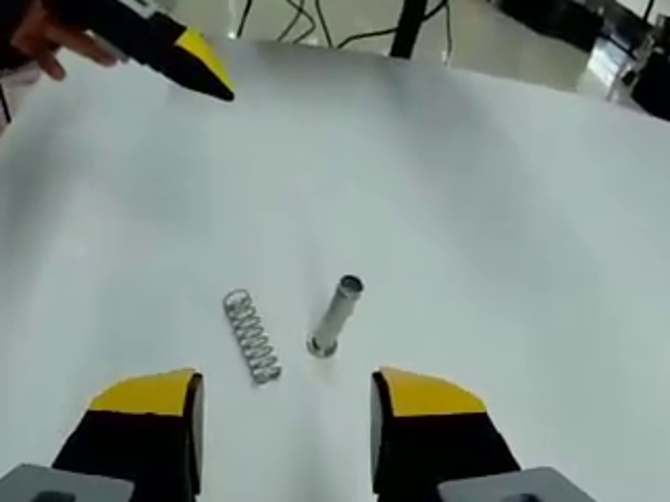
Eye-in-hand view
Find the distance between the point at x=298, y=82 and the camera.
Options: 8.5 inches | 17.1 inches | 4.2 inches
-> 17.1 inches
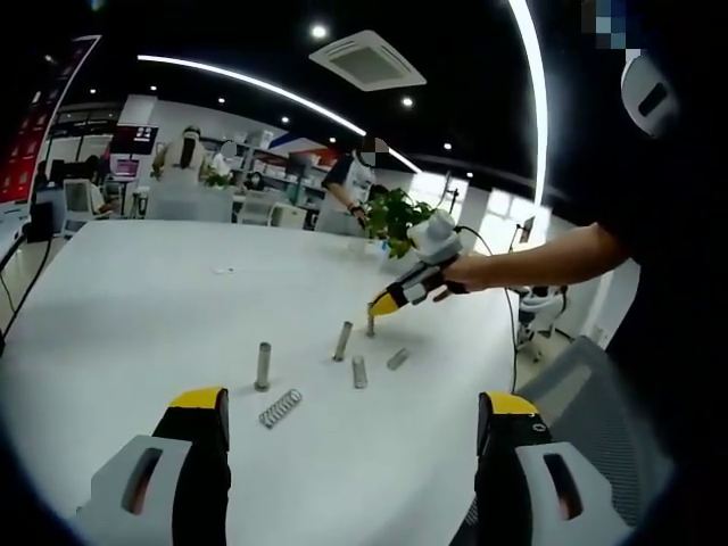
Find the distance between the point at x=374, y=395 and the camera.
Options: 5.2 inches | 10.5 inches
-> 10.5 inches
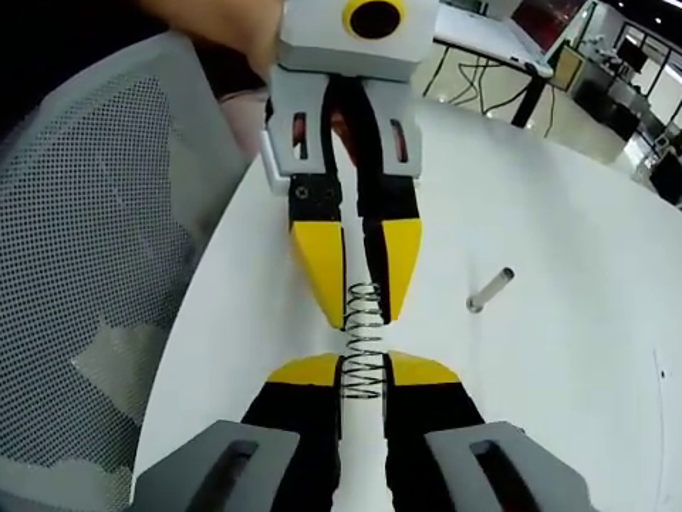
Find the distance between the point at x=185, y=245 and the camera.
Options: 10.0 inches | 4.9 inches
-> 10.0 inches
